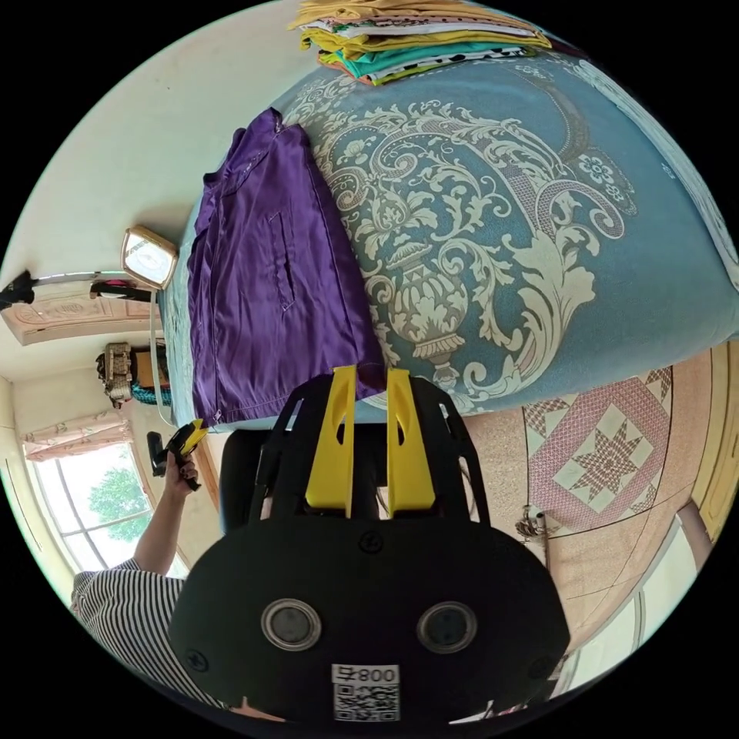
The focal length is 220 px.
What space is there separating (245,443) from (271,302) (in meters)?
0.241

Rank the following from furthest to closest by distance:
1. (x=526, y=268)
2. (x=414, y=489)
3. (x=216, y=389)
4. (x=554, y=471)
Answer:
(x=554, y=471)
(x=216, y=389)
(x=526, y=268)
(x=414, y=489)

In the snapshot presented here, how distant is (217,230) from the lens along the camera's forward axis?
0.298m

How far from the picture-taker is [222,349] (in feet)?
0.923

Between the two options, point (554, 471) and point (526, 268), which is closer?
point (526, 268)

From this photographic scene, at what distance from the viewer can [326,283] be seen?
6.73 inches

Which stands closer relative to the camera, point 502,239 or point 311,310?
point 502,239

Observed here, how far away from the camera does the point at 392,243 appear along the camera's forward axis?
14.6 cm

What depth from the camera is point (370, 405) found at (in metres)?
0.177

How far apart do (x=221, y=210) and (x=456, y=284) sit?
0.471m

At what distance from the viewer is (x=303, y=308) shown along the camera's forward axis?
7.68 inches

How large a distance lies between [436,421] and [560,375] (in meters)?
0.093

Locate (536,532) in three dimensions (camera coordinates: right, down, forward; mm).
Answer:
(489, 463, 429)

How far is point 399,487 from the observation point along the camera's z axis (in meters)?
0.064

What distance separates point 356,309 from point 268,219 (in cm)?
21.0

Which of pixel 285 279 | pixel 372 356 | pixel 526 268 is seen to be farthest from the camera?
pixel 285 279

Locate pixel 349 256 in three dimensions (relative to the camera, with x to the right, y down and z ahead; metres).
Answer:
(-0.018, -0.098, 0.161)

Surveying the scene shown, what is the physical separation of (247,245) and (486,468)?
721 mm

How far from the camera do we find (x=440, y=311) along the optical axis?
0.134 metres

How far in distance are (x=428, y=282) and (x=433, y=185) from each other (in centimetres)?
8.3

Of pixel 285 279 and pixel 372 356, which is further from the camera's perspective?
pixel 285 279

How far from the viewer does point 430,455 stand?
7.3 centimetres

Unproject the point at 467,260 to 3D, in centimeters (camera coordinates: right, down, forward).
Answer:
(6.1, -7.4, 11.9)
